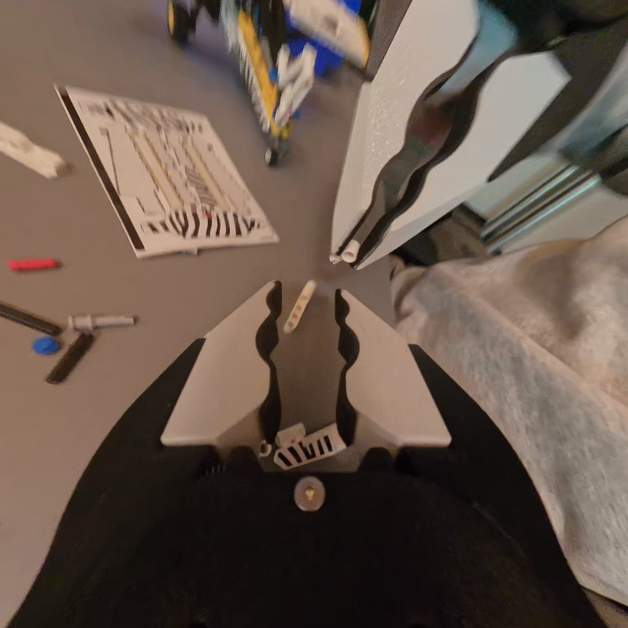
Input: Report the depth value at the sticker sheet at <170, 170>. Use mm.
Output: 194 mm
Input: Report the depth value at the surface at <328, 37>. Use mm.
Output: 272 mm
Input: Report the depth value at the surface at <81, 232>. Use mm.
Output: 145 mm
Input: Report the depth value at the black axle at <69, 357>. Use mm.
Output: 115 mm
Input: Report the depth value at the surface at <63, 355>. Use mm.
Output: 118 mm
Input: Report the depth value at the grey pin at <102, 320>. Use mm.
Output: 127 mm
